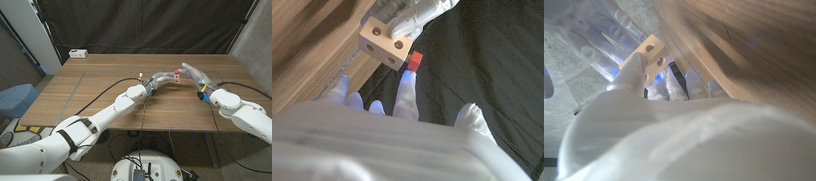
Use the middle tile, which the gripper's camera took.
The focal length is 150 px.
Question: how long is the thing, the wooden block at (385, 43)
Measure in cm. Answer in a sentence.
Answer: It's about 6.2 cm long.

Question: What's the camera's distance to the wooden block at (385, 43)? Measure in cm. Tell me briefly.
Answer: Looks like 17.3 cm.

